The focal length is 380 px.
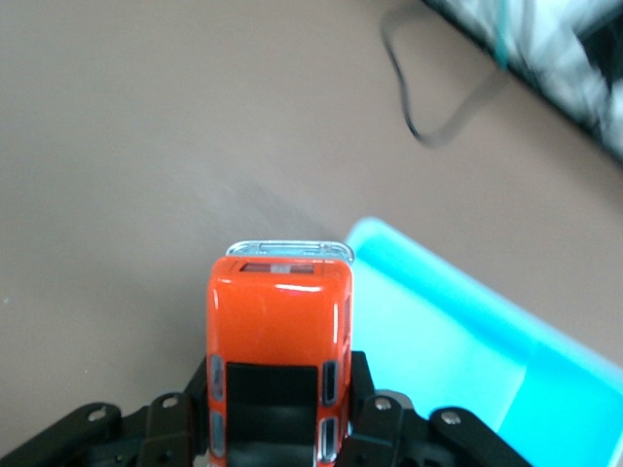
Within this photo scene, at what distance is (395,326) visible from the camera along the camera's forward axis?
1.144 feet

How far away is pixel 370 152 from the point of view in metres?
0.36

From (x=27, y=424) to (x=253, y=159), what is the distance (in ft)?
0.93

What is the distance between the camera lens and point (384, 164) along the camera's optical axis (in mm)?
363

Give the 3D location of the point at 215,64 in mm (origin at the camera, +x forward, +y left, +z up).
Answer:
(347, 91, 158)

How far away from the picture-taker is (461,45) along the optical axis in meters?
0.39

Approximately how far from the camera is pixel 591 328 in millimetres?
380

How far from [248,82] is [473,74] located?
0.23 meters

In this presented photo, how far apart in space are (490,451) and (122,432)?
10.1cm

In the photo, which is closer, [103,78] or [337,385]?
[337,385]

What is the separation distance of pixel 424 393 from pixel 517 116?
295mm

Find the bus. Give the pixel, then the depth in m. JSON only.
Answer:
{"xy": [280, 336], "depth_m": 0.112}

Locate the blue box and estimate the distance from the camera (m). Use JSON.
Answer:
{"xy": [458, 341], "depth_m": 0.356}

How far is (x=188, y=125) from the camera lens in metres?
0.34

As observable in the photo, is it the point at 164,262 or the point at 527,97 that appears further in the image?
the point at 527,97

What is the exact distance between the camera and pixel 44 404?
30.1cm

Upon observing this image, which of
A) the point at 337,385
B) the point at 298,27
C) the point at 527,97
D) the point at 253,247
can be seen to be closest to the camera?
the point at 337,385

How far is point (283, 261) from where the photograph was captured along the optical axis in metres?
0.12

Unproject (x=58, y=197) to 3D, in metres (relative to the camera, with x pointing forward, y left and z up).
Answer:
(0.317, 0.217, 0.031)
